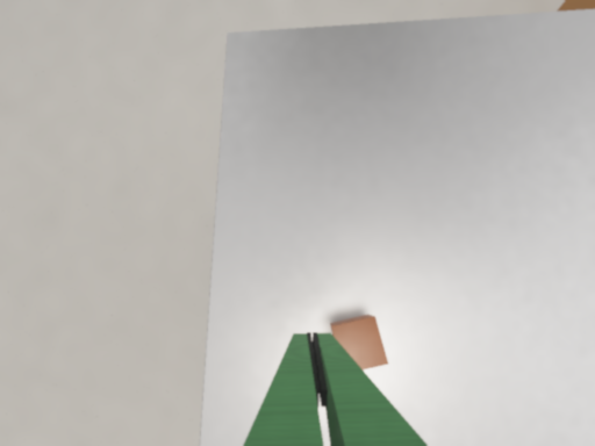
I need to know which is nearer the camera, the block at (x=361, y=340) or point (x=167, y=390).
Answer:
the block at (x=361, y=340)
Seen from the camera, which is farther off, point (x=525, y=215) or point (x=113, y=96)?
Answer:
point (x=113, y=96)
Report the point-to-point distance between the block at (x=361, y=340) and point (x=528, y=297). Roughly is fine.
Answer:
roughly 10 inches
Distance of point (x=31, y=177) from the lens? Roughly is fine.
Answer:
roughly 54 inches
So how far away from us is point (x=411, y=100) in this picture? Roughly is fine.
Answer:
roughly 20 inches
Of point (x=528, y=297) and point (x=130, y=7), which sits deeper in the scene?
Answer:
point (x=130, y=7)
What's the 3D distance point (x=31, y=177) to point (x=167, y=390)? Roughly is fine.
Answer:
roughly 44 inches
How far do you reckon point (x=525, y=215) is from point (x=113, y=96)? Roughly is fine.
Answer:
roughly 66 inches
